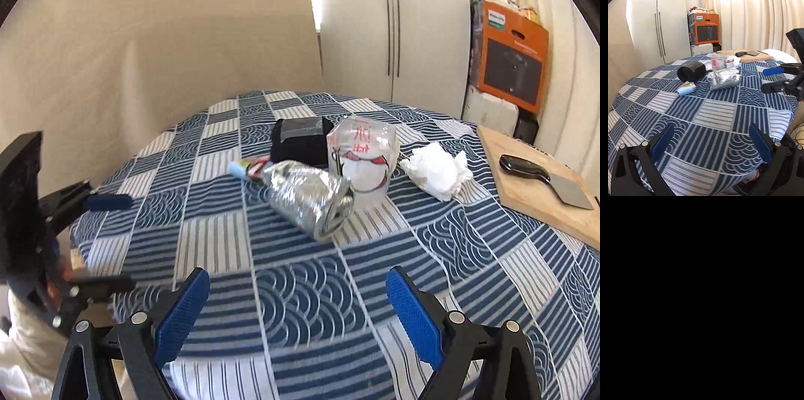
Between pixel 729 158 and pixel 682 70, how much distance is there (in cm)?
25.4

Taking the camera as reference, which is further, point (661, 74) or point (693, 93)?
point (661, 74)

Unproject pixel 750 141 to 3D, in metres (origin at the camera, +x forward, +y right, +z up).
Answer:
(0.131, 0.075, -0.073)

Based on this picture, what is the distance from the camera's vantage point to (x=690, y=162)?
0.115 m

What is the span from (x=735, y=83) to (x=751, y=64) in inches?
10.34

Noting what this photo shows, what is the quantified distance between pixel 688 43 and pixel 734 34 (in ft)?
2.628

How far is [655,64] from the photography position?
1301 mm

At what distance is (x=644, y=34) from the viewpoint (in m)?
0.932

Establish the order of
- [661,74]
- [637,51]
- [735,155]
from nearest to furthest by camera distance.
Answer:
[735,155] < [661,74] < [637,51]

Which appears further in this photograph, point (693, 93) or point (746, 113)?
point (693, 93)

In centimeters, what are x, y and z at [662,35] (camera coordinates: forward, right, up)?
(109.9, -69.4, 98.0)

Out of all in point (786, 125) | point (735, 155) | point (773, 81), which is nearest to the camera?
point (735, 155)

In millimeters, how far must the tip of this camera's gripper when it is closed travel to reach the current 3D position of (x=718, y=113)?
61

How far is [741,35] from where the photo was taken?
3.206 ft

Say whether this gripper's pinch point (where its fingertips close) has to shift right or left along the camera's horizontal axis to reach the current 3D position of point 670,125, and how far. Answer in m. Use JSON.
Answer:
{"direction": "left", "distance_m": 0.048}

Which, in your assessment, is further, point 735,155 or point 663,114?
point 663,114

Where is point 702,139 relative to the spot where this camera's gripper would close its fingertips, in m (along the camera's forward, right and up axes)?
(0.015, -0.013, -0.035)

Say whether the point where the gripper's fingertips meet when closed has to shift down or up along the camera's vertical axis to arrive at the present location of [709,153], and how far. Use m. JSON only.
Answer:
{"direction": "down", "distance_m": 0.050}

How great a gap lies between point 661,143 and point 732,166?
0.101 meters

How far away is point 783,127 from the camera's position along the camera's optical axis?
137mm

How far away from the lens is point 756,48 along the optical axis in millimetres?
923

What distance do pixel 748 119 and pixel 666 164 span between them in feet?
0.565

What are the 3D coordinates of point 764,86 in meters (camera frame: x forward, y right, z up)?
(0.135, 0.099, 0.019)

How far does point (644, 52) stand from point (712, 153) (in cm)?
159.1

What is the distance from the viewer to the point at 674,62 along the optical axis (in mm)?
502

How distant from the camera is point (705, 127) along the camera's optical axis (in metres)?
0.164

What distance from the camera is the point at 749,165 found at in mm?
101
